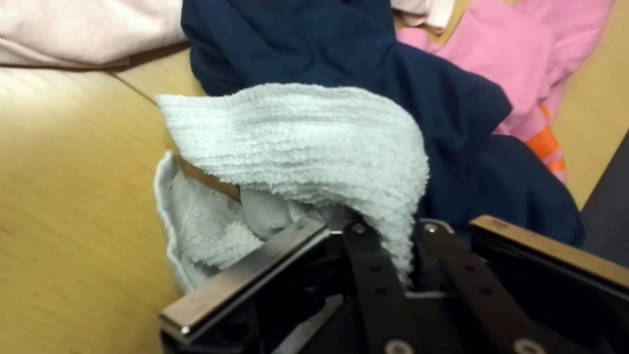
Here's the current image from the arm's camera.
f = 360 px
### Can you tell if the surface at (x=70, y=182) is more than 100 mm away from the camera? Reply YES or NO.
YES

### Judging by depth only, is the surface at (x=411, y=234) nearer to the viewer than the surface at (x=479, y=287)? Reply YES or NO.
NO

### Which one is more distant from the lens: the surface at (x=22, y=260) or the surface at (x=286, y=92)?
the surface at (x=22, y=260)

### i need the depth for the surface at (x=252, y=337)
about 83 mm

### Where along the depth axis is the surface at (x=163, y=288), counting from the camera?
about 243 mm

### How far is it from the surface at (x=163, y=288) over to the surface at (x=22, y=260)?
about 82 mm

